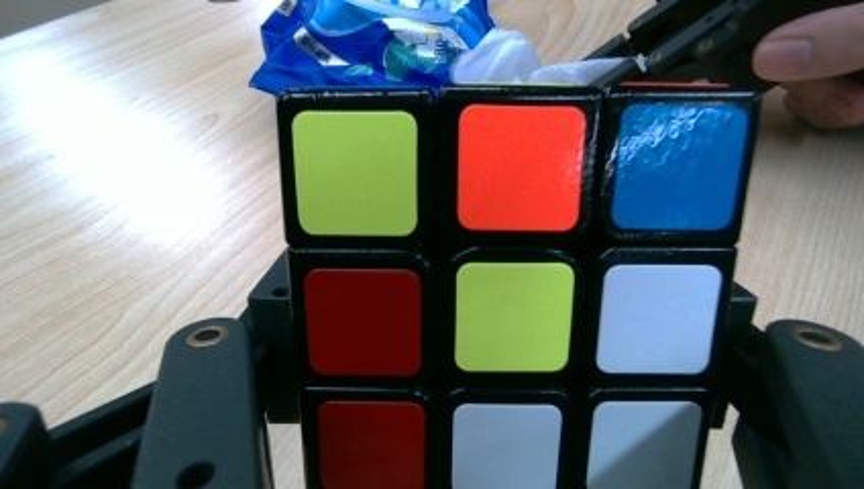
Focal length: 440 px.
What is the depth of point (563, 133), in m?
0.06
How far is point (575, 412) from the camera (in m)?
0.07
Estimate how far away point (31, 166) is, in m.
0.24
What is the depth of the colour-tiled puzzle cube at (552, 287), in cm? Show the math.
Actual size ≈ 6.7 cm
Edges: (290, 287), (730, 287)
Apparent size = 730 − 290 = 440 px
Depth = focal length × actual size / apparent size = 440 × 6.7 / 440 = 6.7 cm
